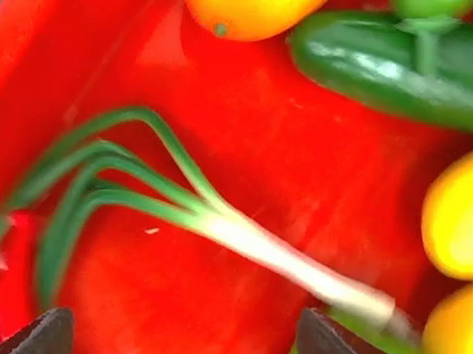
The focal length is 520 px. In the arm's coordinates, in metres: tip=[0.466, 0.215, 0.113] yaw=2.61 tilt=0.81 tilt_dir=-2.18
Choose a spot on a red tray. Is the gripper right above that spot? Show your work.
Red tray: pixel (92, 33)
Where the gripper would land: (169, 281)
Offset right in the image ≈ -0.030 m
Offset up in the image ≈ 0.102 m
Image right, in the arm's axes = (cos(yaw), sin(yaw)) = (cos(2.61), sin(2.61)) = (-0.862, 0.507)
Image up, in the arm's axes = (-sin(yaw), cos(yaw)) = (-0.507, -0.862)
Move = offset right * image right + offset up * image up = -0.030 * (-0.862, 0.507) + 0.102 * (-0.507, -0.862) = (-0.026, -0.103) m
Goal = tip + move = (0.466, 0.215) + (-0.026, -0.103) = (0.440, 0.112) m
Distance to move = sqrt((-0.026)^2 + (-0.103)^2) = 0.106 m
Lined up (within 0.02 m)? 0.106 >= 0.02, so no
